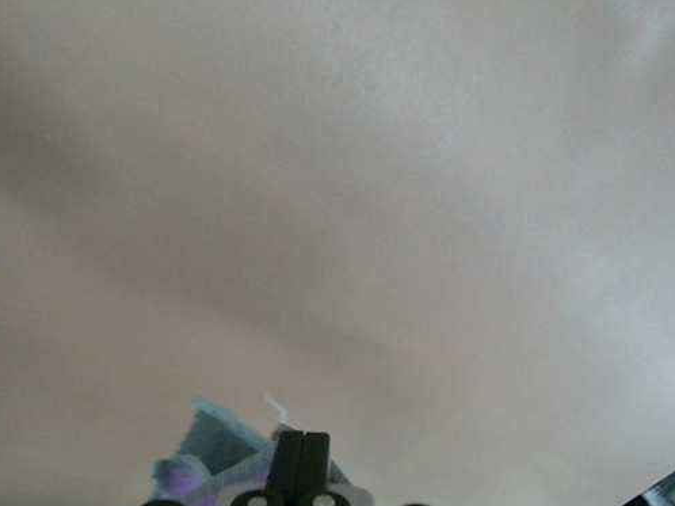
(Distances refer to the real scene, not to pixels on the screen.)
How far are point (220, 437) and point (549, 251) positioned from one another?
20.00 inches

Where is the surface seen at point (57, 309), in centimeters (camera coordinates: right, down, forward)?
(-25.2, 5.1, 46.7)

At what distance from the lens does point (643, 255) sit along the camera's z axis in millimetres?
673

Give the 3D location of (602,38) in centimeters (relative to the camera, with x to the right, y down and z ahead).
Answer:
(23.6, -19.1, 47.7)

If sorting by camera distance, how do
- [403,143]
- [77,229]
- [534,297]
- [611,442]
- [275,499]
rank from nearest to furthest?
1. [275,499]
2. [77,229]
3. [403,143]
4. [534,297]
5. [611,442]

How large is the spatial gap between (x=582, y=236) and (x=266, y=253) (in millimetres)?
374

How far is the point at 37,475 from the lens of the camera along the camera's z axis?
1.873 ft

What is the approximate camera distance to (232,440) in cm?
20.4

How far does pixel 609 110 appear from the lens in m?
0.525

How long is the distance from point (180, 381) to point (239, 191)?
0.762ft

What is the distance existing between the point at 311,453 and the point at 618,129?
1.736 ft

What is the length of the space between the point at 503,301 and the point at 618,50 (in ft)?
0.961

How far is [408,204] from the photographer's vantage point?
0.515 m

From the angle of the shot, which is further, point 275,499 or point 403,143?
point 403,143

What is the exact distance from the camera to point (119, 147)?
40.5cm

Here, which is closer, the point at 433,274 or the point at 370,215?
the point at 370,215

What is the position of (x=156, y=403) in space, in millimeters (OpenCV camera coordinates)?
(-198, 165, 565)

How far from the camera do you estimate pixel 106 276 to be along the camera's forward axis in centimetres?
46.2

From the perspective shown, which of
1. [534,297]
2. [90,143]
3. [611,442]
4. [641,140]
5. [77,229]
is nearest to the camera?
[90,143]

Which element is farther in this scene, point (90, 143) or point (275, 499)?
point (90, 143)

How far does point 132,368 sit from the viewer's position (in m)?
0.527

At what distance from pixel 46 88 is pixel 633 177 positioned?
1.890 feet

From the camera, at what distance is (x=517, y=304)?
25.66 inches
